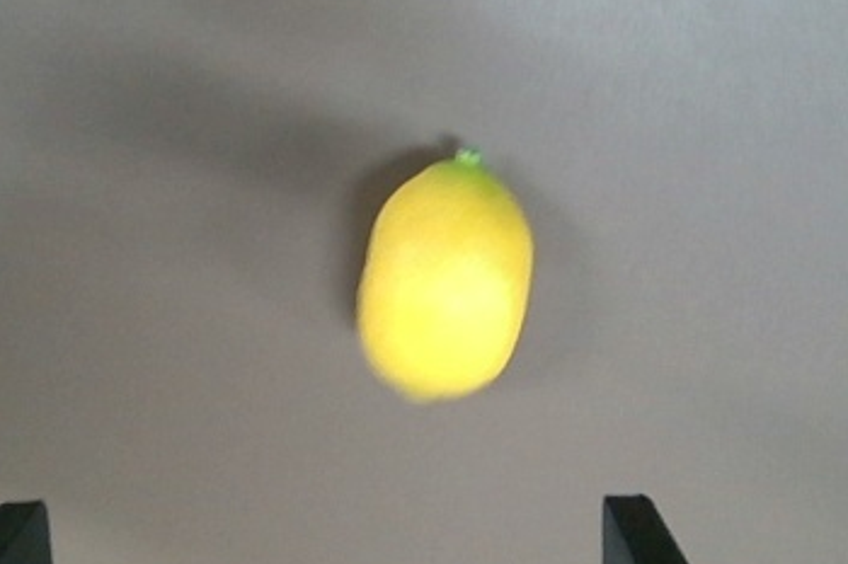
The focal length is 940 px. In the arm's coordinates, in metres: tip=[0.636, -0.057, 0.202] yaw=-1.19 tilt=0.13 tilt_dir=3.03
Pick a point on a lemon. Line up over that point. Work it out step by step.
Lemon: at (447, 262)
Spot straight below the gripper: (384, 231)
Offset right in the picture ≈ 0.021 m
Offset up in the picture ≈ -0.006 m
Picture right, in the arm's axes = (cos(yaw), sin(yaw)) = (cos(-1.19), sin(-1.19)) = (0.372, -0.928)
Picture up, in the arm's axes = (-sin(yaw), cos(yaw)) = (0.928, 0.372)
Move = offset right × picture right + offset up × picture up = 0.021 × (0.372, -0.928) + (-0.006) × (0.928, 0.372) = (0.002, -0.022) m
Goal = tip + move = (0.636, -0.057) + (0.002, -0.022) = (0.638, -0.079) m
Distance to move = √(0.002² + (-0.022)²) = 0.022 m
Lined up already (within 0.02 m)? 0.022 ≥ 0.02, so no
